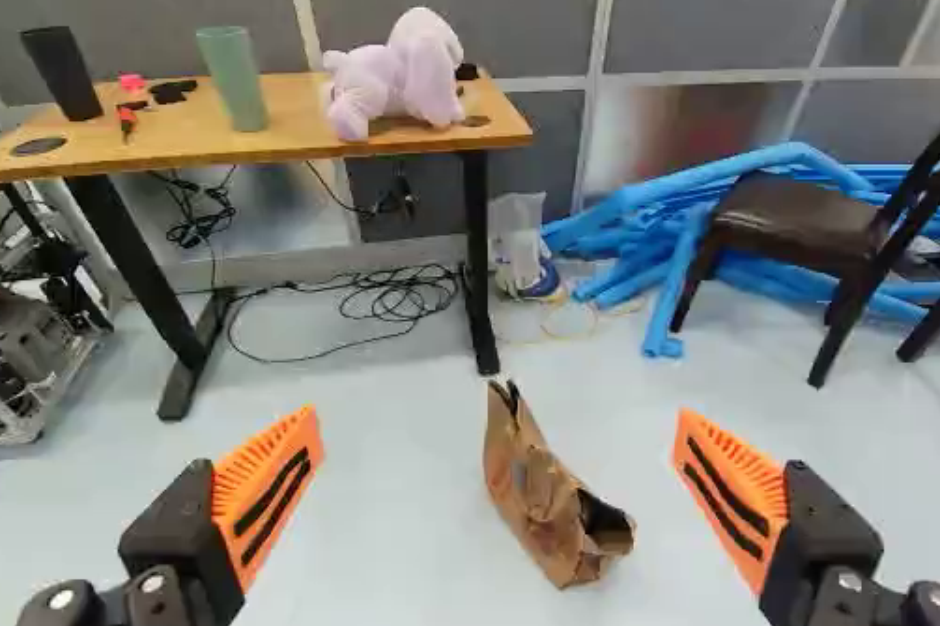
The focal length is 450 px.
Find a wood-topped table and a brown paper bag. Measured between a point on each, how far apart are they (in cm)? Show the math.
Wood-topped table: pixel (284, 135), depth ≈ 87.7 cm
Brown paper bag: pixel (552, 497), depth ≈ 82.9 cm
Offset in the image plane ≈ 86.6 cm
Depth offset = 87.7 − 82.9 = 4.8 cm
Total distance = √(offset in the image plane² + depth offset²) = √(86.6² + 4.8²) = 86.7 cm
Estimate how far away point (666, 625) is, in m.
0.87
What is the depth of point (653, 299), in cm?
166.1
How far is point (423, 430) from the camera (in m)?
1.21
